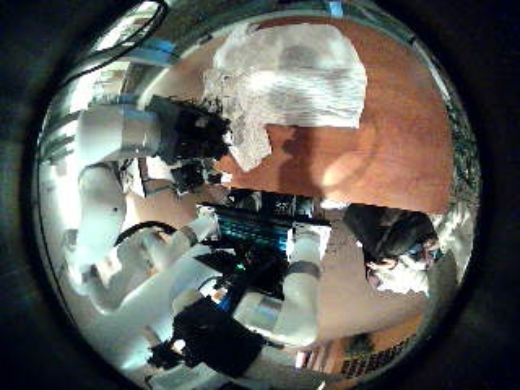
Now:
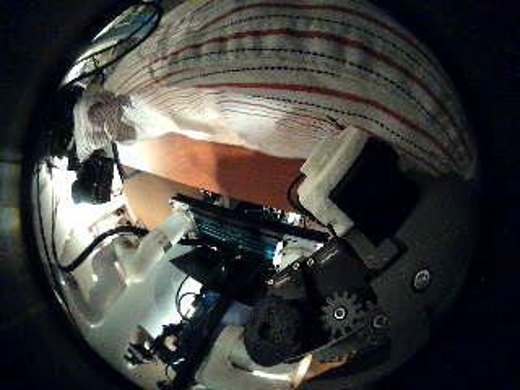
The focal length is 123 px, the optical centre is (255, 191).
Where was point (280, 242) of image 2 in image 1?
[290, 230]
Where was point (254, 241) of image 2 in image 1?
[268, 233]
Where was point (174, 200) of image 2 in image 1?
[202, 205]
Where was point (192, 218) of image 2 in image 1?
[216, 220]
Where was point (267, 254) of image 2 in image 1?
[280, 245]
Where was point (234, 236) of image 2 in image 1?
[252, 231]
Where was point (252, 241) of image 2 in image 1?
[267, 233]
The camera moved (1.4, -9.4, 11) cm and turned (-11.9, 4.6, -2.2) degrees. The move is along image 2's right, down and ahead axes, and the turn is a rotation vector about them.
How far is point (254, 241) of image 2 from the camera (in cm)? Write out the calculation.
Match in image 1: (268, 233)
Lens distortion: small
Without the rotation = (268, 233) rotated by (11.9, -4.6, 2.2) degrees = (257, 206)
Disparity in y = 206 - 241 = -35 px
Pixels from centre = 206 - 191 = 15 px
Depth = (focal length * move down - pixels from centre * move ahead) / disparity = (123 * (-9.4) - 15 * 11) / (-35) = (-1156.2 - 165) / (-35) = -1321.2 / (-35) = 37.7 cm
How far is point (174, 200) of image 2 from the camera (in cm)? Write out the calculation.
Match in image 1: (202, 205)
Lens distortion: too large to triangulate
Depth ≈ 43.7 cm
